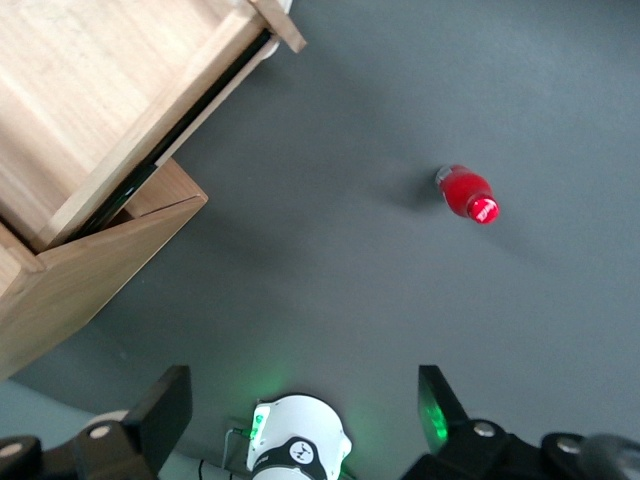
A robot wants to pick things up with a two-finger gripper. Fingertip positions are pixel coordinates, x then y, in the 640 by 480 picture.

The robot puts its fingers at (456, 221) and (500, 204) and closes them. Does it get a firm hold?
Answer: Yes

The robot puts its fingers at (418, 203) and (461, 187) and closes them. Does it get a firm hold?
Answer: No

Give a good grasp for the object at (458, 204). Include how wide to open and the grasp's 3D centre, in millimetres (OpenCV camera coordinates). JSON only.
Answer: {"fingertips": [[440, 204], [512, 193]], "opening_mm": 74, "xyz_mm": [160, -44, 407]}

